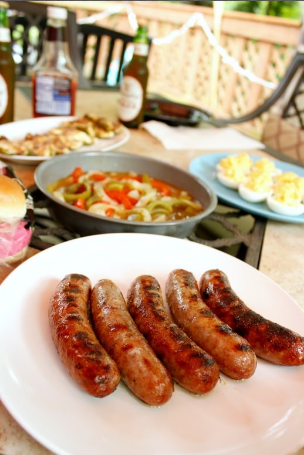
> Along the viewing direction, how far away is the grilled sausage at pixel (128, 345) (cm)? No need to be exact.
56 cm
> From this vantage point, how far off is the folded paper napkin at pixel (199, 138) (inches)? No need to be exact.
42 in
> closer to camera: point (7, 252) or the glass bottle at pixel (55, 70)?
point (7, 252)
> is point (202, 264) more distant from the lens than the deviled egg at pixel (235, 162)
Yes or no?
no
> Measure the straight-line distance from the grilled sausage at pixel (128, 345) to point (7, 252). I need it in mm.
186 mm
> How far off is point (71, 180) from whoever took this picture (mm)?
799 mm
